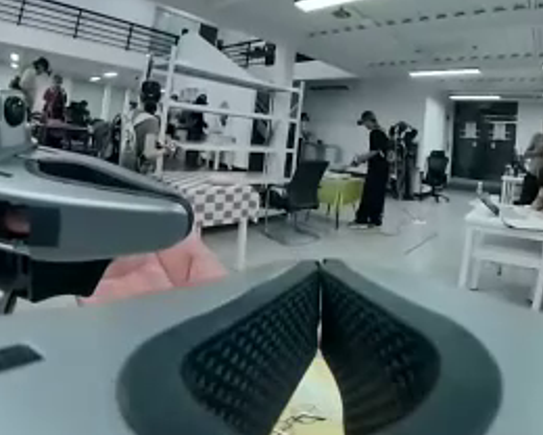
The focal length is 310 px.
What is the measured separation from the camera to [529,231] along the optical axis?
1.561m

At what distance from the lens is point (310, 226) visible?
4355 millimetres

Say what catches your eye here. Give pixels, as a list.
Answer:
- glasses (301,421)

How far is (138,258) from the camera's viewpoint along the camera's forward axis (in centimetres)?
138.8

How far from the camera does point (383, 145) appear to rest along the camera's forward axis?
3.934 m

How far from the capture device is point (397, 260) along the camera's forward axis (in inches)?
130.82

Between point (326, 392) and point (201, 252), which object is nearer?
point (326, 392)

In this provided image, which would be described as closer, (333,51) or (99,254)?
(99,254)

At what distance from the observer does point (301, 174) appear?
3.477 metres

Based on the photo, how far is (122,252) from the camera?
0.153 meters

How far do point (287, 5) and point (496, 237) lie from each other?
11.318 ft

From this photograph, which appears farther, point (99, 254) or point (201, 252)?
point (201, 252)

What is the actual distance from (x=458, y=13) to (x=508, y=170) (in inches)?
127.92

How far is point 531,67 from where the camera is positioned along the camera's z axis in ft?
11.689

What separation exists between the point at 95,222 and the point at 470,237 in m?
2.235

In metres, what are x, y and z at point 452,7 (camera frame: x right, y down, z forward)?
(2.084, -2.316, 2.658)

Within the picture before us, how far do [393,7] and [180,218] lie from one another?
4.011m

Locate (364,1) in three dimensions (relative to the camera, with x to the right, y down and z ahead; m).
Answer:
(1.046, -2.465, 2.926)
